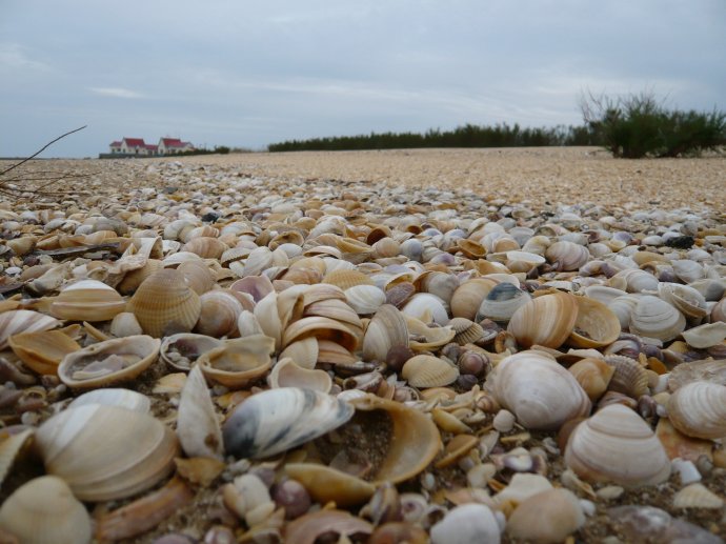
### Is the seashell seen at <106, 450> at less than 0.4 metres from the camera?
Yes.

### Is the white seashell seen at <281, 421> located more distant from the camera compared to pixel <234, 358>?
No.

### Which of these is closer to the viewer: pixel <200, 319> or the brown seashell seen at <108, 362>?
It's the brown seashell seen at <108, 362>.

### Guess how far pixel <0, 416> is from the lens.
Approximately 23.4 centimetres.

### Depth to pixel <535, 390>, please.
Depth: 24.7 centimetres.

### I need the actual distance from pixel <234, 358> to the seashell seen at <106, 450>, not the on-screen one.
Roughly 7.6 centimetres in a straight line.

